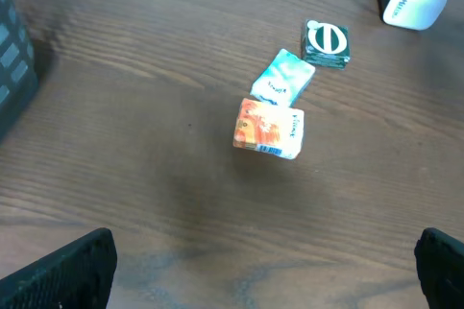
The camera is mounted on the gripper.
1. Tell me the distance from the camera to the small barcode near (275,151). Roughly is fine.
346 millimeters, roughly.
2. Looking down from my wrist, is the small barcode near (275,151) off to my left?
Nope.
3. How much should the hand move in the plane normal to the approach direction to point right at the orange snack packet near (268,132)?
Go 5 millimeters right and 75 millimeters down.
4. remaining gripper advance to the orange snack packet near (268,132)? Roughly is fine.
Around 239 millimeters forward.
